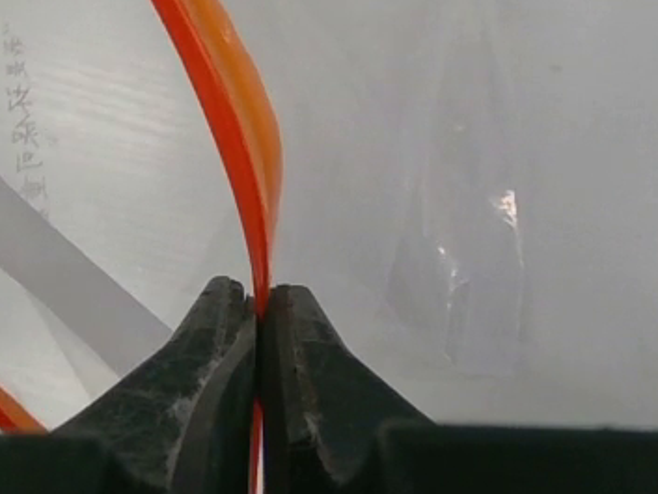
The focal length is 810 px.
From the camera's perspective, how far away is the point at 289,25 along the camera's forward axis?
332mm

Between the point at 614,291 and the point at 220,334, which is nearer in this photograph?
the point at 220,334

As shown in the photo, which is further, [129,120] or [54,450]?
[129,120]

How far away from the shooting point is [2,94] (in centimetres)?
33.6

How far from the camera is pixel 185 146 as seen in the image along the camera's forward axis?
0.335 metres

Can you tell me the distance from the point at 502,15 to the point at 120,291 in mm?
196

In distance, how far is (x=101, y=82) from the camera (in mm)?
335

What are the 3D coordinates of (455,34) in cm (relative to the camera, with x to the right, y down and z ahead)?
(5.2, -8.8, 33.2)

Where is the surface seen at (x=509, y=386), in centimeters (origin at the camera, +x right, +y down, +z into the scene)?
(7.2, 5.6, 33.5)

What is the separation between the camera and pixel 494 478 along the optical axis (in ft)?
0.113

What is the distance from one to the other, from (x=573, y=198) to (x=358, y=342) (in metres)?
0.105

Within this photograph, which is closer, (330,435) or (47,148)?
(330,435)

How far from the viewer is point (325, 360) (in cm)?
10.6

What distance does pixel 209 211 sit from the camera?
1.102 feet

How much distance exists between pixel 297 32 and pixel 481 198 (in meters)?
0.103

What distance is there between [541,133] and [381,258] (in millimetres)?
83

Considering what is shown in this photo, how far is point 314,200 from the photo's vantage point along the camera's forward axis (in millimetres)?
334

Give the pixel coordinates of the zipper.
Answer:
(207,73)
